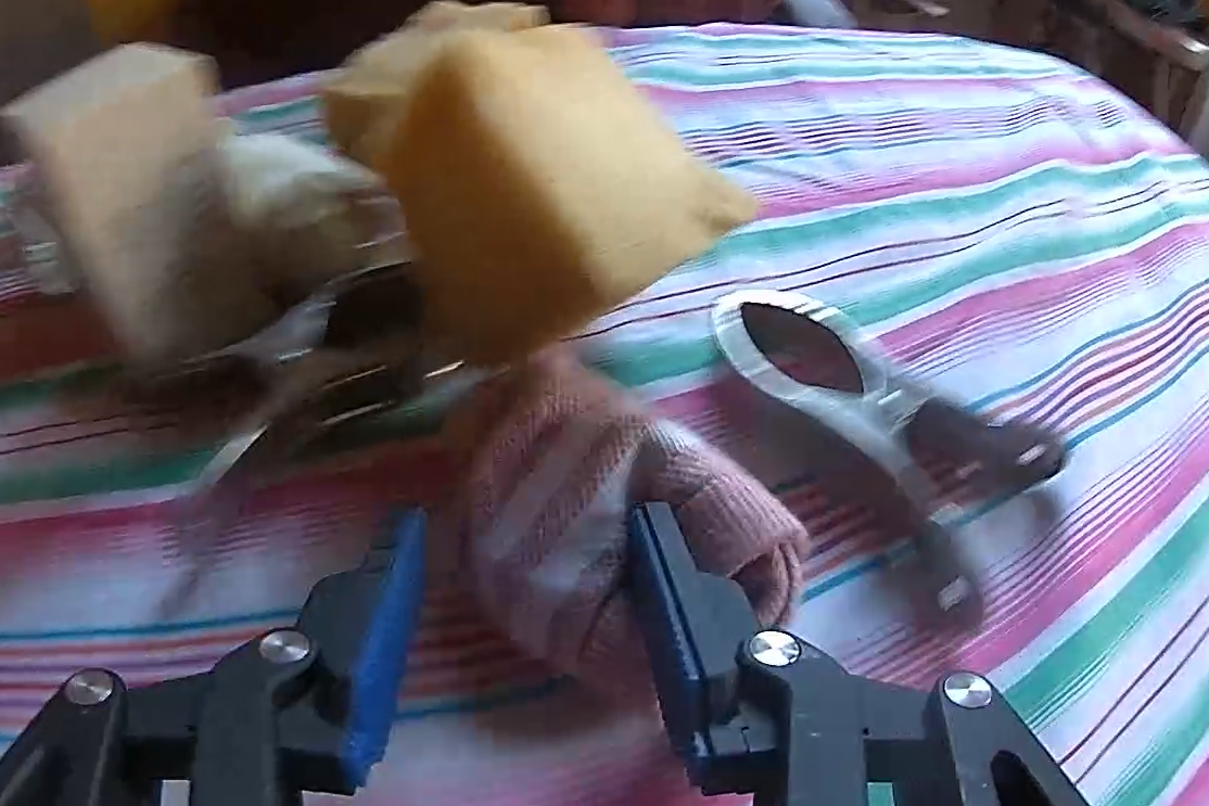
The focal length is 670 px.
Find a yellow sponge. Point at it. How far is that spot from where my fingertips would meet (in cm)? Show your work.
Where the fingertips would meet: pixel (529, 524), depth: about 12.9 cm
Yellow sponge: pixel (548, 195), depth: about 13.6 cm
Ahead = object depth - fingertip depth = 13.6 - 12.9 = 0.7 cm
Right of the fingertips: about 0.4 cm
Down from the fingertips: about -6.6 cm
Total distance = sqrt(ahead^2 + right^2 + down^2) = sqrt(0.7^2 + 0.4^2 + (-6.6)^2) = 6.6 cm
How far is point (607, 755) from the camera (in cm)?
11.8
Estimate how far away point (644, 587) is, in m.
0.096
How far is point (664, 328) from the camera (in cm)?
20.8
